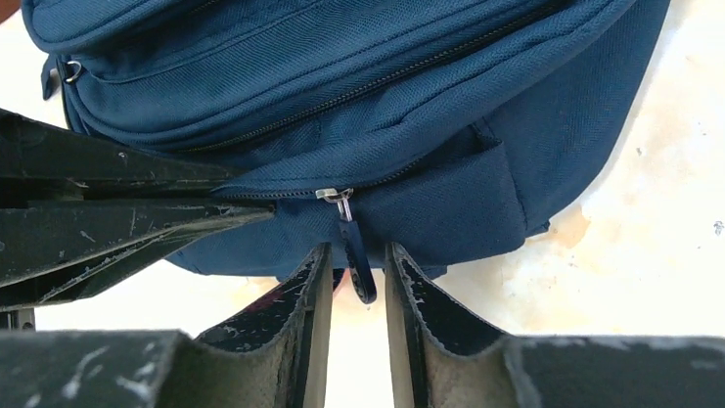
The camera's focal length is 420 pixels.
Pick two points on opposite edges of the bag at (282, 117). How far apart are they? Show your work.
True span ≈ 23.4 cm
Edge pixels: (67, 117), (624, 117)
Span in pixels = 624 - 67 = 557 px
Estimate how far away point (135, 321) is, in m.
0.274
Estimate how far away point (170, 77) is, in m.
0.156
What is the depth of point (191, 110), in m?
0.151
